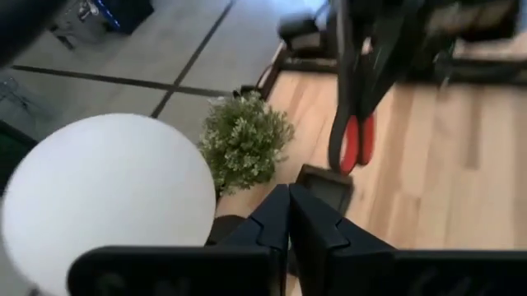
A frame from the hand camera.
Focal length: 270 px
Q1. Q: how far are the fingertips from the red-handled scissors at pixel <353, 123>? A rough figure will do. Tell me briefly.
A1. Measured from the fingertips, the red-handled scissors at pixel <353, 123> is 11 cm away.

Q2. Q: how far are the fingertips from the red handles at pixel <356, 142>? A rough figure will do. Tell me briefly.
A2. Measured from the fingertips, the red handles at pixel <356, 142> is 11 cm away.

